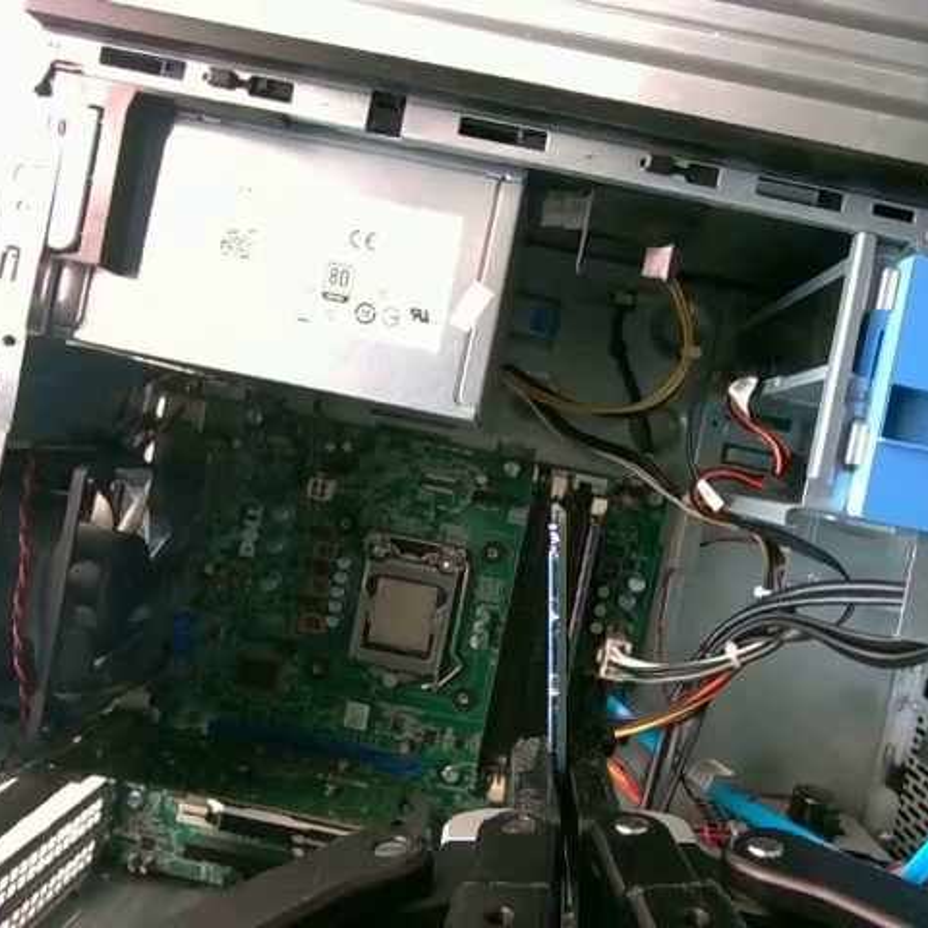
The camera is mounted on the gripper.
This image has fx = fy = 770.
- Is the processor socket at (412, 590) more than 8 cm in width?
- No.
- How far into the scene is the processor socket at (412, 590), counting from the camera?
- The camera is 37.9 cm from the processor socket at (412, 590).
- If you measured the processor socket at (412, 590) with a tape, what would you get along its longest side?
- Probably 6.6 cm.
